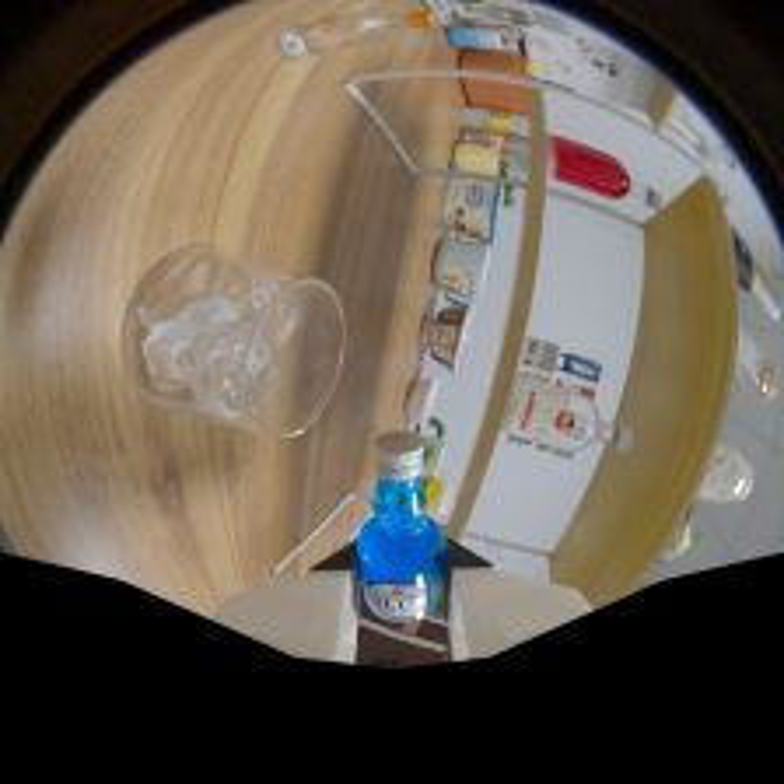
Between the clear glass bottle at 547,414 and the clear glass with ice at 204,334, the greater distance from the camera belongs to the clear glass bottle.
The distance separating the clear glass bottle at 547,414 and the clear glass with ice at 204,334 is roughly 17.7 cm.
